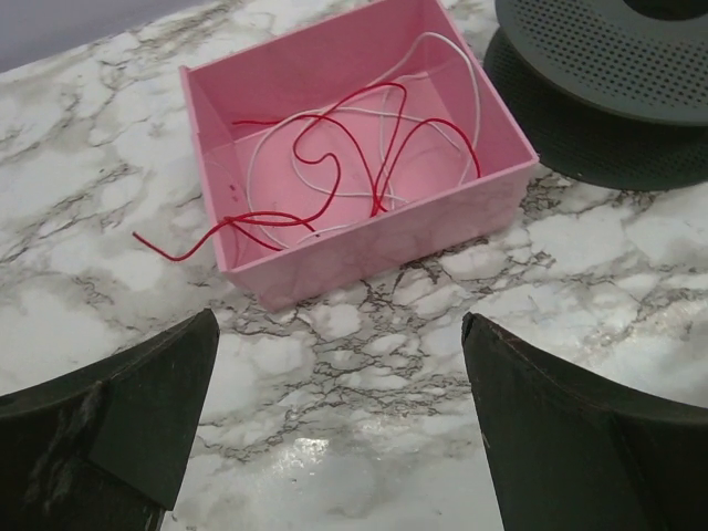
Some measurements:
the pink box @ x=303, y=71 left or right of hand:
Left
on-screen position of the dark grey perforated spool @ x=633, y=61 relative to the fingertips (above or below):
Above
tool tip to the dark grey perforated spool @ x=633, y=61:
22cm
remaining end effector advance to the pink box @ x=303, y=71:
22cm
